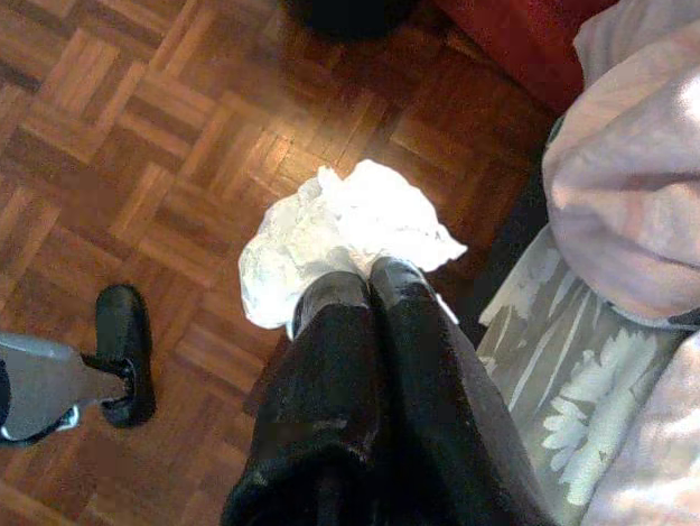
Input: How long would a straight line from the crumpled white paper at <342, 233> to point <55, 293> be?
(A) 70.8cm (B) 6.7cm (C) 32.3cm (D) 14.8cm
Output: A
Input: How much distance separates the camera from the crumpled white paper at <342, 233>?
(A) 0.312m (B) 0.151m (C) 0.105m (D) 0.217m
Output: C
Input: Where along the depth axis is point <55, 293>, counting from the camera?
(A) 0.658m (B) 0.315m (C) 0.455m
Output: A
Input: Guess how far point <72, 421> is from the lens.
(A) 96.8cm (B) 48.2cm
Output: B
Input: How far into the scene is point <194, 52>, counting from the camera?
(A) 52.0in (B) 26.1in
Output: B
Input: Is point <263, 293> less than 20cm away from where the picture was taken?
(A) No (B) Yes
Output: B
